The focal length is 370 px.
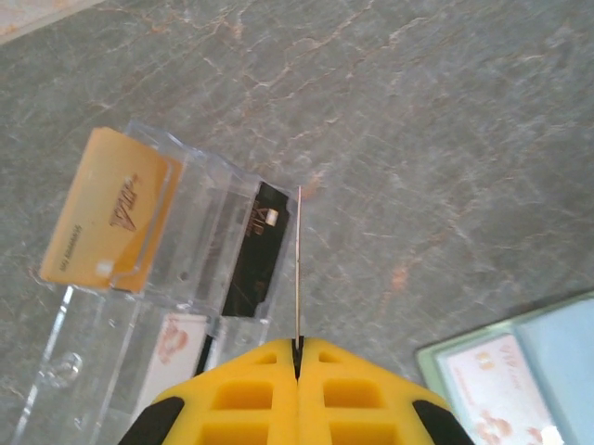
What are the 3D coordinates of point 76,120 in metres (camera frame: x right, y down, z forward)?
(-0.193, -0.092, 0.323)

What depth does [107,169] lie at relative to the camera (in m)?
0.204

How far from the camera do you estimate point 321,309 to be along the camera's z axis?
0.285 meters

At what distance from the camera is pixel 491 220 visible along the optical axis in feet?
0.943

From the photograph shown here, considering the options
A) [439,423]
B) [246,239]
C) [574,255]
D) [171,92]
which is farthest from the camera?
[171,92]

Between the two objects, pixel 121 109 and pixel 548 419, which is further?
pixel 121 109

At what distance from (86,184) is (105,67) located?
190 mm

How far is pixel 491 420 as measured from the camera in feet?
0.850

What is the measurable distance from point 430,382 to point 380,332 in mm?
50

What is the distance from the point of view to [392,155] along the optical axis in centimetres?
30.1

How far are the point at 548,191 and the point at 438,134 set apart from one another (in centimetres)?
9.7

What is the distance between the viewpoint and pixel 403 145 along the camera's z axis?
11.88 inches

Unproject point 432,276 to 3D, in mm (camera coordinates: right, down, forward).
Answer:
(109, 42, 284)

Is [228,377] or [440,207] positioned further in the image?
[440,207]

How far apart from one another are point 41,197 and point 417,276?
32.3 cm

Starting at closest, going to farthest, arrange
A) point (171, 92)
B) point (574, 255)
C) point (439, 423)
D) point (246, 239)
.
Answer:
1. point (439, 423)
2. point (246, 239)
3. point (574, 255)
4. point (171, 92)

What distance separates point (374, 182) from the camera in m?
0.298

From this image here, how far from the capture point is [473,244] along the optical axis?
0.937 ft

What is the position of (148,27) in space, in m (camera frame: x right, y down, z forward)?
(-0.134, -0.181, 0.334)

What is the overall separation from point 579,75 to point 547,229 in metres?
0.135

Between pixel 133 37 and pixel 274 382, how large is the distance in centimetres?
36.2

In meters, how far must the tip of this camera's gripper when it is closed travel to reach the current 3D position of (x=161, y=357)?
0.158

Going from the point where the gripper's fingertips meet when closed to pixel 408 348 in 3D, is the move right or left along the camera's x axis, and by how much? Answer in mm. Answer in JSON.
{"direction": "right", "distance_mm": 87}

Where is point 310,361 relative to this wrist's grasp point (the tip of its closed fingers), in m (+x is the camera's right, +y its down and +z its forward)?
(0.003, -0.005, -0.016)

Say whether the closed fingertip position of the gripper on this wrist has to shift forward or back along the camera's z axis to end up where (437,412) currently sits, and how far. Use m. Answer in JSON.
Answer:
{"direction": "back", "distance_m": 0.035}

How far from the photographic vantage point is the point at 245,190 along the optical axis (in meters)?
0.285

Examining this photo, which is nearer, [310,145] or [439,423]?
[439,423]
